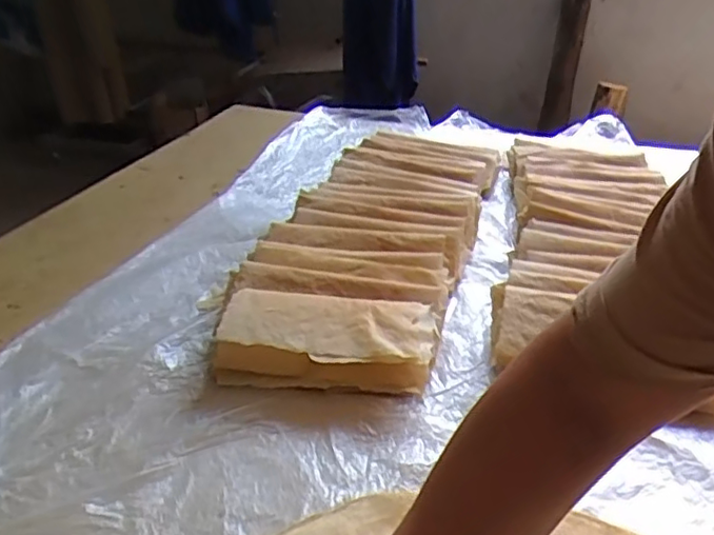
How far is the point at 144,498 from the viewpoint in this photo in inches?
23.45

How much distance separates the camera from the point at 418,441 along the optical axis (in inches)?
26.11

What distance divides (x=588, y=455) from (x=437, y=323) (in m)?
0.424

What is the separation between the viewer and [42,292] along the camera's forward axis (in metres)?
0.977

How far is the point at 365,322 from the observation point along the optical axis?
76.1 cm

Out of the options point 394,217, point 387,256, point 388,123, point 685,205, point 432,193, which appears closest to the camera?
point 685,205

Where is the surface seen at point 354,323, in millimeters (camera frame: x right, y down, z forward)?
(-3, 67, 759)

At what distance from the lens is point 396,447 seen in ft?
2.165

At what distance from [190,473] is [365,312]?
27.8 cm

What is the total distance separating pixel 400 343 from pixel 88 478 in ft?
1.156

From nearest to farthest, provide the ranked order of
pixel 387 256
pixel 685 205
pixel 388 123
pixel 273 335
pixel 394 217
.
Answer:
pixel 685 205
pixel 273 335
pixel 387 256
pixel 394 217
pixel 388 123

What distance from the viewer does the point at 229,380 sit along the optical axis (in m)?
0.732

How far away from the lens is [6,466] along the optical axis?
621 millimetres

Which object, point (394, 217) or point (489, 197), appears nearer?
point (394, 217)

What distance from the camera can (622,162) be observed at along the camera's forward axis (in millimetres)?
1288

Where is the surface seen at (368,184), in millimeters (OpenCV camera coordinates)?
(20, -149, 1139)

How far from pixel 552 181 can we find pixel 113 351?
0.797 metres

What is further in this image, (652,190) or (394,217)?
(652,190)

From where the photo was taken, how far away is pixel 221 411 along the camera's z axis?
69.6 cm

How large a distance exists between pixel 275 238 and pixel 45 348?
13.93 inches

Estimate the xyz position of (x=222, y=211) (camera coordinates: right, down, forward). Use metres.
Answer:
(-0.242, -0.102, 1.142)

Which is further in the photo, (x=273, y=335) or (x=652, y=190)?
(x=652, y=190)

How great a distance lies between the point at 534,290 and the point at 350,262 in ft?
0.823
